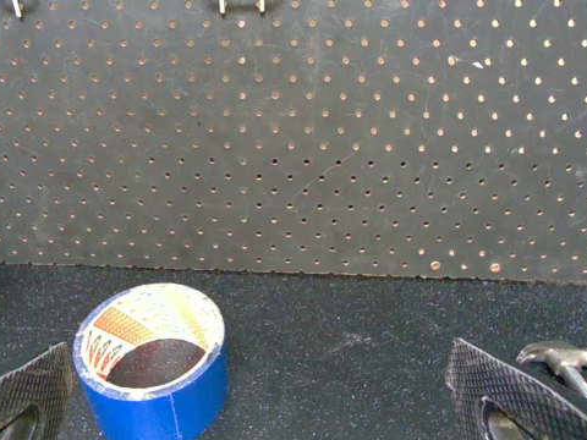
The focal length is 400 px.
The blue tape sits 214 mm from the camera.
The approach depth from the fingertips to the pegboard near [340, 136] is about 240 mm.
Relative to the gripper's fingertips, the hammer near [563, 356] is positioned 200 mm to the right, 131 mm down and 123 mm forward.
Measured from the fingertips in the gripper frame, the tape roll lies 84 mm to the left, 146 mm down and 138 mm forward.
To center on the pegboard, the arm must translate right.
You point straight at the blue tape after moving 51 mm to the left and 118 mm down.
